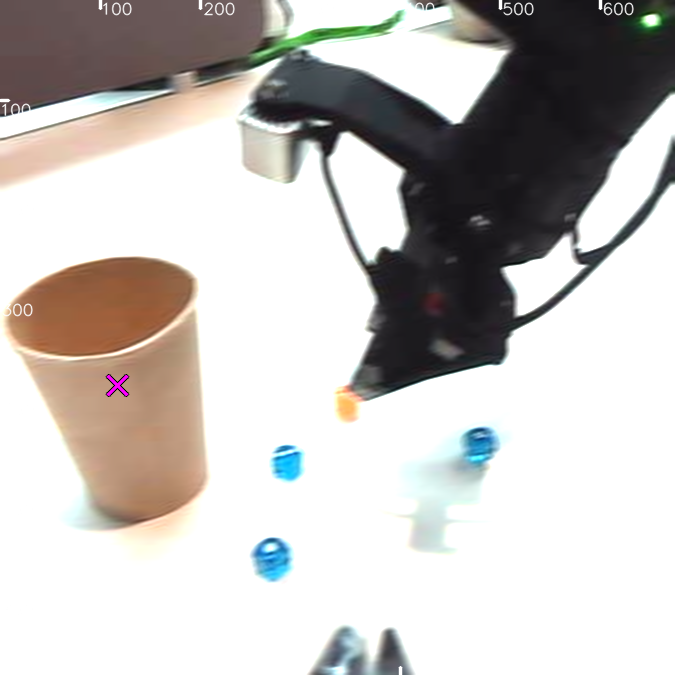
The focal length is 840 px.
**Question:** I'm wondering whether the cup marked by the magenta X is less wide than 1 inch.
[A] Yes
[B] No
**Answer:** [B]

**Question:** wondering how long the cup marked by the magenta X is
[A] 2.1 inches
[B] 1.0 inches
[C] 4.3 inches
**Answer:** [C]

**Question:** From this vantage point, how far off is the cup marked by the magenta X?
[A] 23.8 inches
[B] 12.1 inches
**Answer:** [B]

